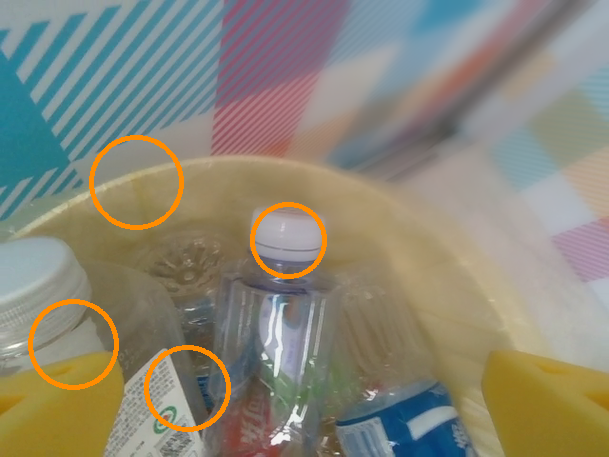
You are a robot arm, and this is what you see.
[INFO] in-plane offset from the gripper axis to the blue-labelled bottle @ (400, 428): 46mm to the right, 84mm down
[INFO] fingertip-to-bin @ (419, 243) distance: 126mm
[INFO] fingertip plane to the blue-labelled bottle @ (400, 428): 45mm
